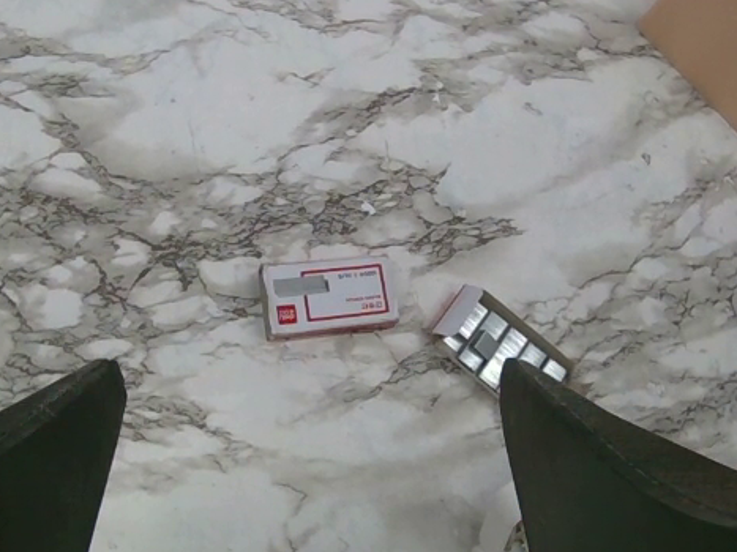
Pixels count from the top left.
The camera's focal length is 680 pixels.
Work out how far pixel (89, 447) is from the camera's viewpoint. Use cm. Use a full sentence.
Pixel (89, 447) has a depth from the camera of 12.4 centimetres.
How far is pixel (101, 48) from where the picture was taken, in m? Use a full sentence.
From the viewpoint of this photo, pixel (101, 48) is 0.382 metres away.
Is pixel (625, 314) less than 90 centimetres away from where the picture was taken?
yes
